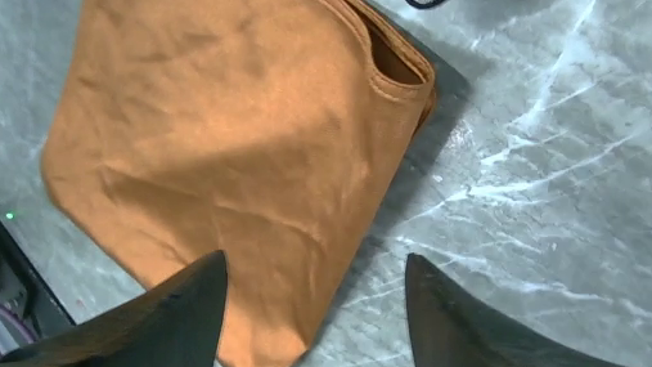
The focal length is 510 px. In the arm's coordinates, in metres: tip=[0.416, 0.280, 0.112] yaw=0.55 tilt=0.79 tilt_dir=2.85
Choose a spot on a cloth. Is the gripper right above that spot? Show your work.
Cloth: at (242, 108)
Spot straight below the gripper: (443, 188)
Gap right in the picture ≈ -0.118 m
Gap up in the picture ≈ 0.028 m
Picture right, in the arm's axes = (cos(yaw), sin(yaw)) = (cos(0.55), sin(0.55)) = (0.853, 0.523)
Picture up, in the arm's axes = (-sin(yaw), cos(yaw)) = (-0.523, 0.853)
Move = gap right × picture right + gap up × picture up = -0.118 × (0.853, 0.523) + 0.028 × (-0.523, 0.853) = (-0.115, -0.038) m
Target = tip + move = (0.416, 0.280) + (-0.115, -0.038) = (0.301, 0.242) m
Length of the move = √((-0.115)² + (-0.038)²) = 0.121 m
Lined up (within 0.02 m)? 0.121 ≥ 0.02, so no
